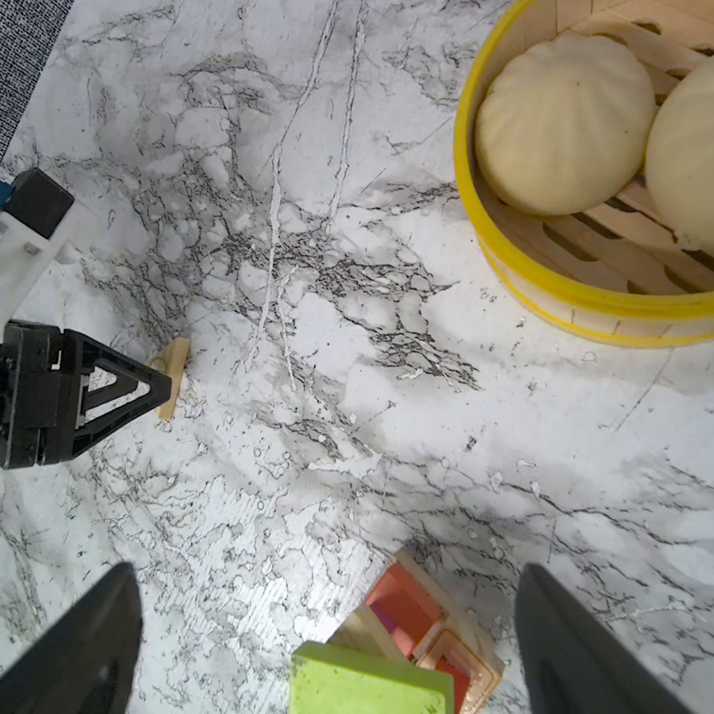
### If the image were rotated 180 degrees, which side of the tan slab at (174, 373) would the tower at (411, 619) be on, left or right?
left

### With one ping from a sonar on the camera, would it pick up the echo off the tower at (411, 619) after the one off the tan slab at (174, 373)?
no

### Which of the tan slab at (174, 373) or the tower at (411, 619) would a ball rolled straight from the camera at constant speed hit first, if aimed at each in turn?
the tower

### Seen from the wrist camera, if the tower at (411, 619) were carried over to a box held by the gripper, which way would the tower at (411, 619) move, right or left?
left

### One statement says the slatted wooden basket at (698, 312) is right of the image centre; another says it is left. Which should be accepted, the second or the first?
the first

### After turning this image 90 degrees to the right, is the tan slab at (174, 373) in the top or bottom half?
top

